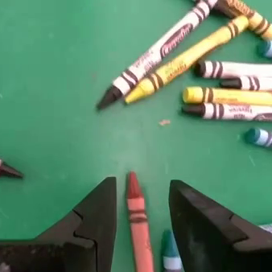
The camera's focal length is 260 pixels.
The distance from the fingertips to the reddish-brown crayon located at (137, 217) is 2.2 centimetres.
